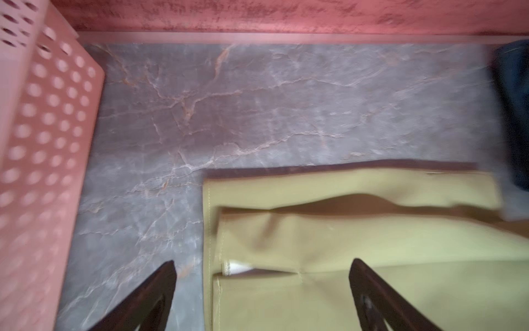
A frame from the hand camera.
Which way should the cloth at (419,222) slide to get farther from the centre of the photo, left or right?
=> right
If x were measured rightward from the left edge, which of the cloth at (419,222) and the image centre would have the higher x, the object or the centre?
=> the object
